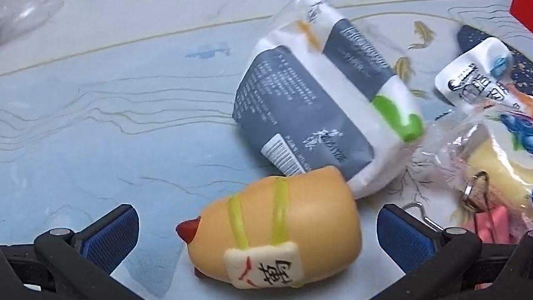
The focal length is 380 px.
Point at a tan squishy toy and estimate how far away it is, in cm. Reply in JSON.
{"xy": [277, 231], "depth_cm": 13.8}
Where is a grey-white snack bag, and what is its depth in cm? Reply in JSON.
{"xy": [322, 95], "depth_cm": 19.7}
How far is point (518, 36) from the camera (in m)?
0.321
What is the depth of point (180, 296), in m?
0.163
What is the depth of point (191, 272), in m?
0.172
